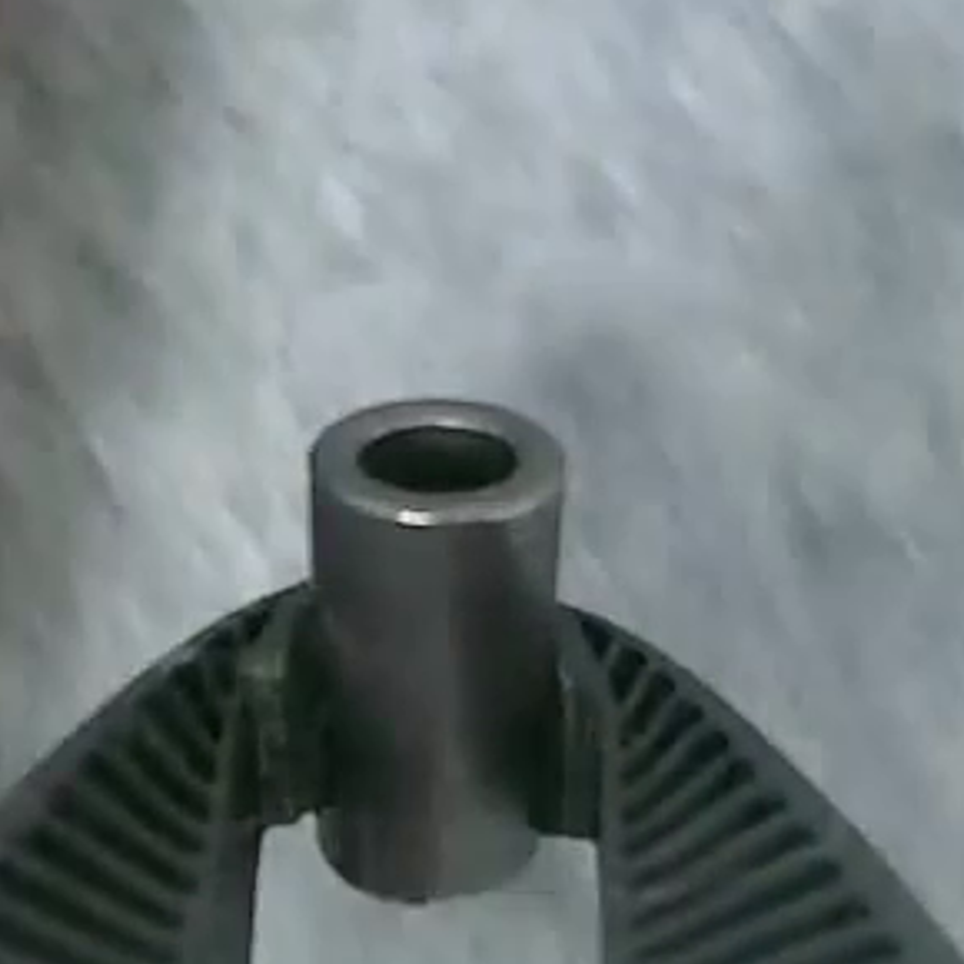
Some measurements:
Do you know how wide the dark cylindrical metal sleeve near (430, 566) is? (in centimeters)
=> 1.7
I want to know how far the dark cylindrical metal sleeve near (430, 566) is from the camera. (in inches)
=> 4.0
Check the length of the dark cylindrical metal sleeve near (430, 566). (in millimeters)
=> 38
